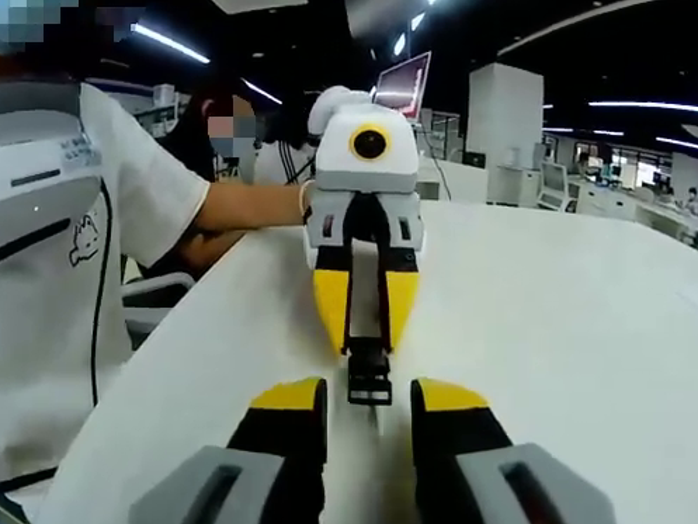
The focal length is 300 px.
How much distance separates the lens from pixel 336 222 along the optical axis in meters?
0.209

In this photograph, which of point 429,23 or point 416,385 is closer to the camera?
point 416,385

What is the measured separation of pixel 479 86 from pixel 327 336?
212.09 inches

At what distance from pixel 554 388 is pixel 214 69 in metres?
5.454

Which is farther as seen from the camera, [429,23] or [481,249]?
[429,23]

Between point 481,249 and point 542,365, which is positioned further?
point 481,249

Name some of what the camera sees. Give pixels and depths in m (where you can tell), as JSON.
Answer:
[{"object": "long white table", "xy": [627, 340]}, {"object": "buckle", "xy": [370, 377], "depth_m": 0.133}]

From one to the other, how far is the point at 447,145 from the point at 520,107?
168.3cm

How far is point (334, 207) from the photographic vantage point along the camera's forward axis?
0.219m

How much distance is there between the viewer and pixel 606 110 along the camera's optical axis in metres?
3.232

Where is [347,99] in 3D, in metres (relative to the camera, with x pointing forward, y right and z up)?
(0.216, -0.003, 0.133)

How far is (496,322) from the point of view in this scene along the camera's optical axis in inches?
8.04

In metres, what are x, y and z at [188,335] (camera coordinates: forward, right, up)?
(0.185, -0.115, -0.052)

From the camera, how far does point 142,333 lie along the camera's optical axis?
445 mm

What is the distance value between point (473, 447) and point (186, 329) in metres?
0.200

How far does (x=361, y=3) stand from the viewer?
83.9cm

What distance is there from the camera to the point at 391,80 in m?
0.919

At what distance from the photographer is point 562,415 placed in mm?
114
